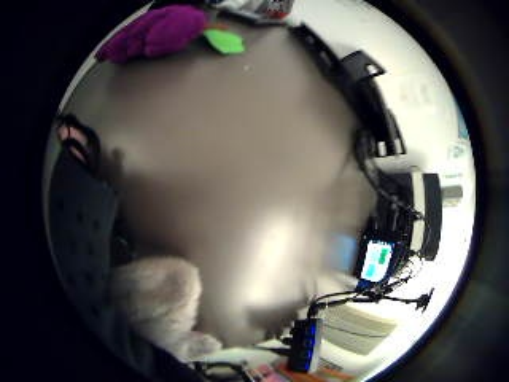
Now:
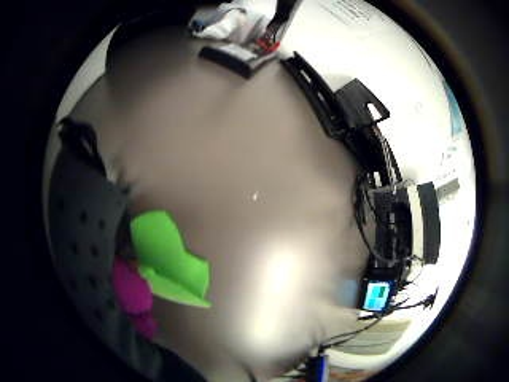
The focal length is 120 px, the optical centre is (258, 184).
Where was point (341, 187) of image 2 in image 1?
[338, 120]
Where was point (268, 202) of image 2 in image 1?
[262, 81]
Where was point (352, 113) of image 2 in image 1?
[352, 71]
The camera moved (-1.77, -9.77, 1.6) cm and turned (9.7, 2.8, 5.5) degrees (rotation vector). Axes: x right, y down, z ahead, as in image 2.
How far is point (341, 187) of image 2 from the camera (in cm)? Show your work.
Same point in image 1: (338, 120)
Lens distortion: too large to triangulate
Estimated depth: about 17.5 cm
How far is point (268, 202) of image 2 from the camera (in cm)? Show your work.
Same point in image 1: (262, 81)
Lens distortion: too large to triangulate
Estimated depth: about 9.3 cm
